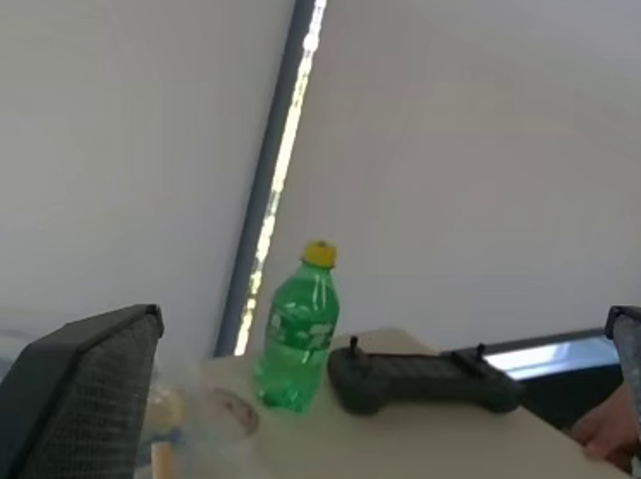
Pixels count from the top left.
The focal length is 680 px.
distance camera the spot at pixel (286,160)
The spot at pixel (286,160) sits about 960 mm away.
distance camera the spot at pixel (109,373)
The spot at pixel (109,373) sits about 83 mm away.
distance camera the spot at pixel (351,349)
The spot at pixel (351,349) sits about 692 mm away.
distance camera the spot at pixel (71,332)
The spot at pixel (71,332) sits about 84 mm away.
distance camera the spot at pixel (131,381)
The spot at pixel (131,381) sits about 91 mm away.
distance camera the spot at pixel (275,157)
The spot at pixel (275,157) sits about 938 mm away.
